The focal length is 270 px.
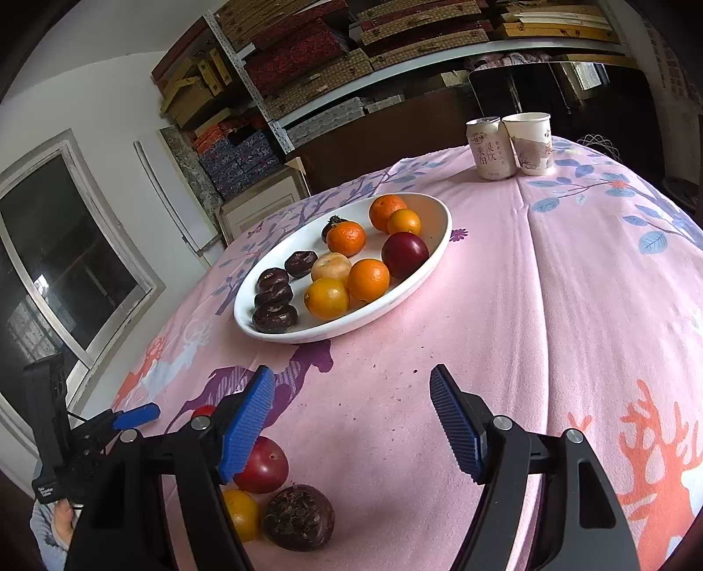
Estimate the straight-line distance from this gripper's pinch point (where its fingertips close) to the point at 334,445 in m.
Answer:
0.062

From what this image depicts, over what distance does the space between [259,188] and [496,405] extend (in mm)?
1418

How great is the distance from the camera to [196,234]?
1360mm

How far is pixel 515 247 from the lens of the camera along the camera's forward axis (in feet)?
0.685

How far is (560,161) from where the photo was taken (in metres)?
0.272

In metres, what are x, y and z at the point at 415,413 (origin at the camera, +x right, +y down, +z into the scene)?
(0.037, 0.067, 0.148)

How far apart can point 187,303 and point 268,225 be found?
0.936 ft

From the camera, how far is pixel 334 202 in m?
0.539

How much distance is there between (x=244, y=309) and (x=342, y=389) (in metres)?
0.158

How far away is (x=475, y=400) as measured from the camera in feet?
0.272

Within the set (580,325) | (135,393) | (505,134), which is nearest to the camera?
(580,325)

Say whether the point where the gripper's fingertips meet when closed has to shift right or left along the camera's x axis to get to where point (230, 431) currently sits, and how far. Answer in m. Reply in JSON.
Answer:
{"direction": "left", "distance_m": 0.040}

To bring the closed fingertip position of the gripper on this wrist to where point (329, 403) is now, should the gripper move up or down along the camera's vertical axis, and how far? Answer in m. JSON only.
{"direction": "down", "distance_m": 0.037}

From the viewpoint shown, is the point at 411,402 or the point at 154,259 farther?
the point at 154,259

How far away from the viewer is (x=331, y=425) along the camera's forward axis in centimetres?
16.7

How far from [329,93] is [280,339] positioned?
1196mm

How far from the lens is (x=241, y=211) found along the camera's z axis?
135.5cm

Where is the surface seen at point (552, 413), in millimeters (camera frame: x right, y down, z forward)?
(103, 59, 103)

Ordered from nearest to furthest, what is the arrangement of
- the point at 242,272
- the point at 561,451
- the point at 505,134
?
1. the point at 561,451
2. the point at 505,134
3. the point at 242,272

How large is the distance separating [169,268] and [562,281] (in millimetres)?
1553

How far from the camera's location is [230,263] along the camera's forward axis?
55.4 centimetres

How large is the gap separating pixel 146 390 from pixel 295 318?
0.981 ft

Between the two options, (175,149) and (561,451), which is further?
(175,149)

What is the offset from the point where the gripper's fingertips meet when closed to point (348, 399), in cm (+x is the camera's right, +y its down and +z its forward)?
(-0.5, 3.2, 4.8)

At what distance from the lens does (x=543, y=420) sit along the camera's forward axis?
10.4cm

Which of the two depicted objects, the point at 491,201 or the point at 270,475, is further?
the point at 491,201

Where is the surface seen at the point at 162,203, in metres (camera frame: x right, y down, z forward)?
(-1.057, -0.536, 1.159)
